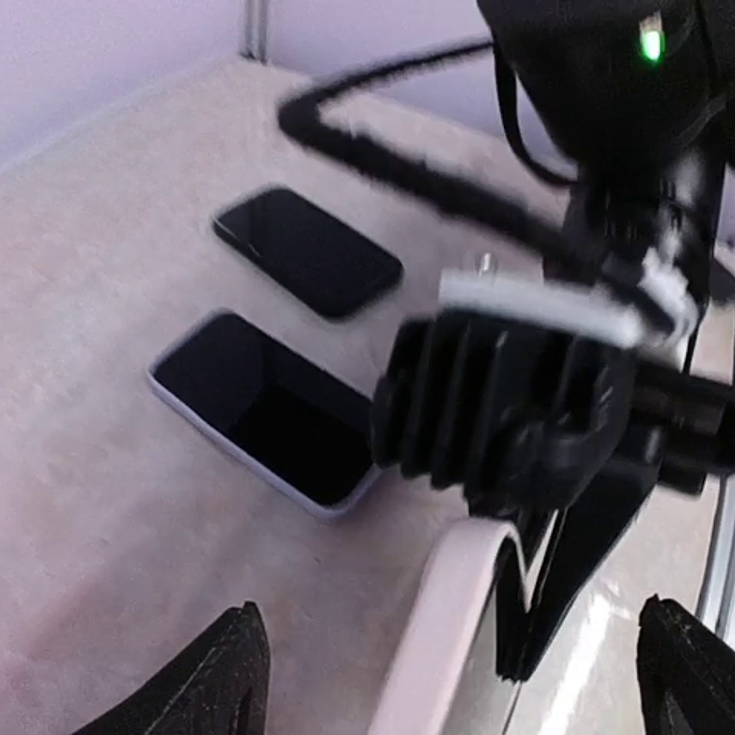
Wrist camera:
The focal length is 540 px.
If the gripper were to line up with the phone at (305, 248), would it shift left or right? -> Left.
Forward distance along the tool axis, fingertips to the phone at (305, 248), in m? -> 0.32 m.
